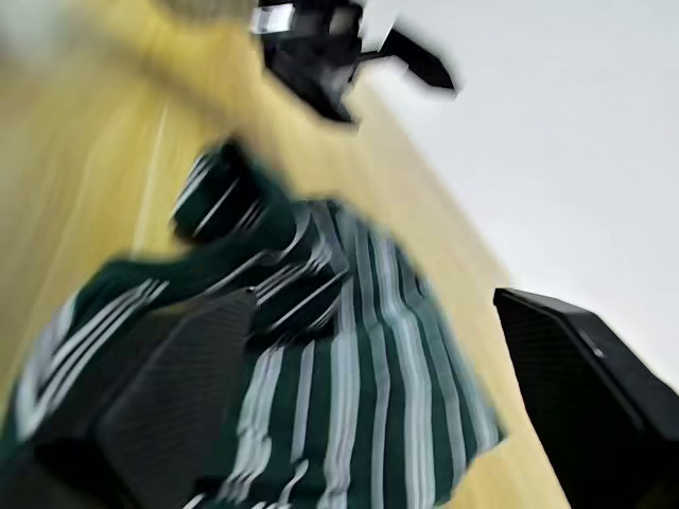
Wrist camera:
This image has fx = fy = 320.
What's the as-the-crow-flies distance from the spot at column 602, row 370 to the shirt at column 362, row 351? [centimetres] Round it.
19 cm.

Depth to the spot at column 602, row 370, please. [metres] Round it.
0.06 m.

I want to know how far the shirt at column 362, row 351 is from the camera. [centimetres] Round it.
24 cm.

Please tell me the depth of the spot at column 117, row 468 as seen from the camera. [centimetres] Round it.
5 cm.

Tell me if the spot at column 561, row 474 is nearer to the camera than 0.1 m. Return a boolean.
True

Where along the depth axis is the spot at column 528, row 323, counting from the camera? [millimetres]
80 mm.

